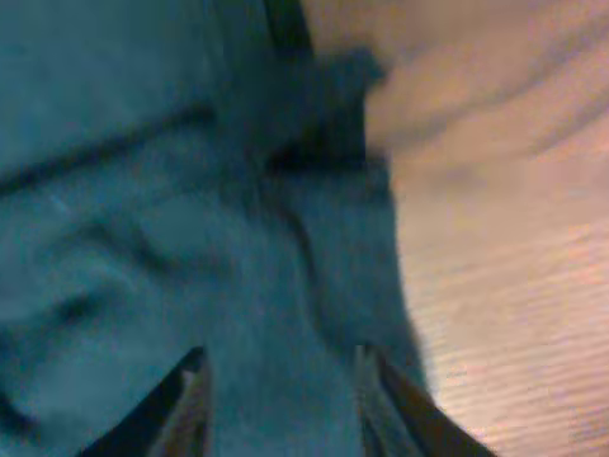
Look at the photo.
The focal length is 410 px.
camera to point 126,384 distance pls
It's about 162 mm away.

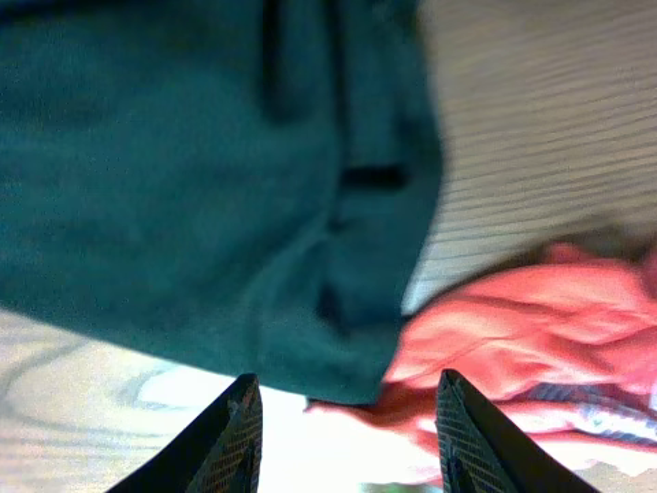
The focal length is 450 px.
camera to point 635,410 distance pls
It's about 241 mm away.

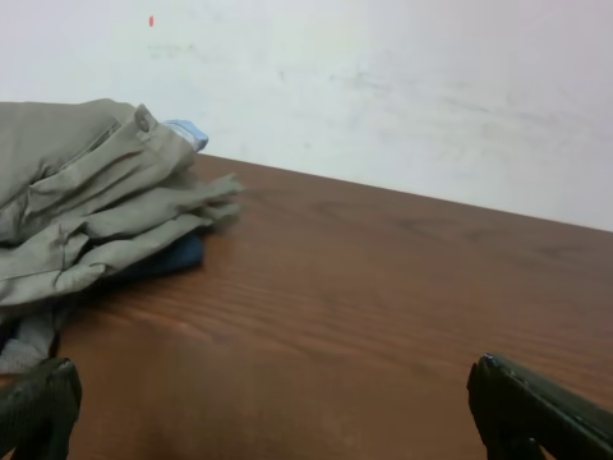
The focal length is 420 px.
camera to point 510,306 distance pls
It's about 441 mm away.

